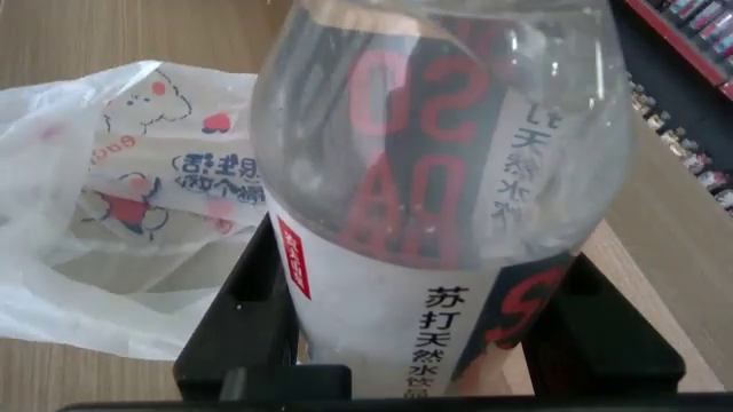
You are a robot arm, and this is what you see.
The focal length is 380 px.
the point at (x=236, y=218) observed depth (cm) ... 37
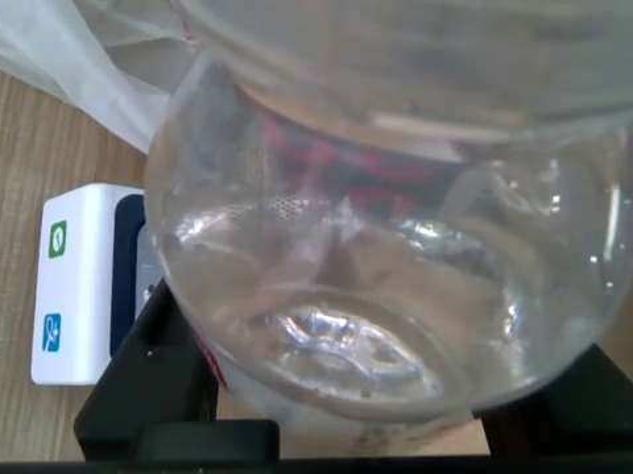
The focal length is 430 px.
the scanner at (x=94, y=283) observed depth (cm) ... 19
